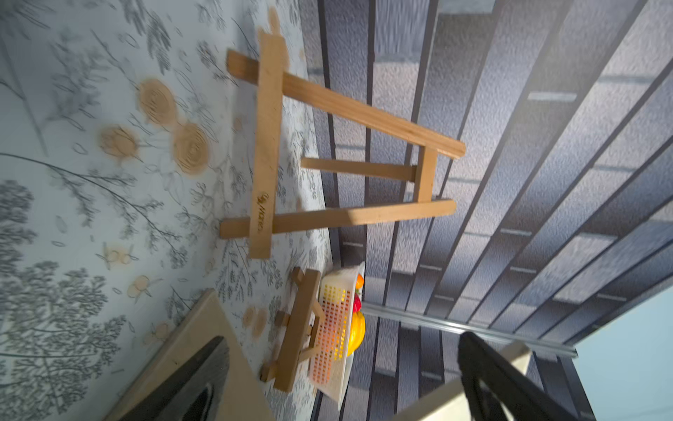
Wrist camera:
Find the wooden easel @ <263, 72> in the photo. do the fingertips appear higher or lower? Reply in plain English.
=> The fingertips are lower in the photo.
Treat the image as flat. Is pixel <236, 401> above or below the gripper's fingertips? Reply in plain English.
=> Pixel <236, 401> appears below the gripper's fingertips in the image.
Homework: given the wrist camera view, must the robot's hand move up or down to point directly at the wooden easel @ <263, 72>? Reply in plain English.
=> Up, as the camera sees it.
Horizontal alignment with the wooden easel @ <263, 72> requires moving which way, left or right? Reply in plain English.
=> Left for the wooden easel @ <263, 72>.
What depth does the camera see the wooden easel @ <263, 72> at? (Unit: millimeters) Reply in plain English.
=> That's 204 mm.
